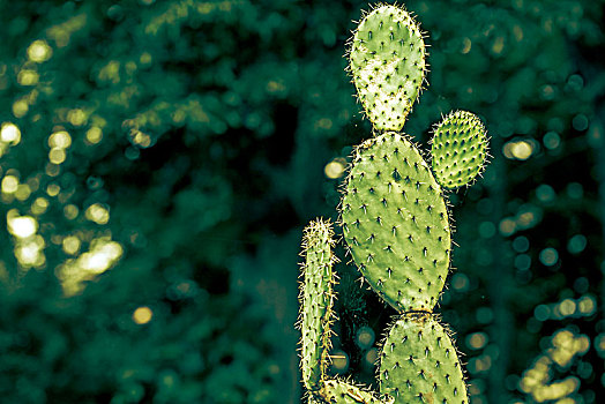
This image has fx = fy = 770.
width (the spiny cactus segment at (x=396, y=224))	13.7 centimeters
